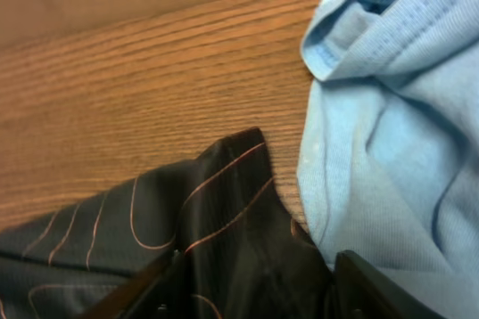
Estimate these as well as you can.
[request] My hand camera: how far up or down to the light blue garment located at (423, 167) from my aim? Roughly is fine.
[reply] Target offset 26 millimetres up.
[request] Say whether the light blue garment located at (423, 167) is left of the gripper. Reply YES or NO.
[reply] NO.
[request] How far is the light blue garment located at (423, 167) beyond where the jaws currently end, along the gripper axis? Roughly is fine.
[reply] 21 millimetres forward.
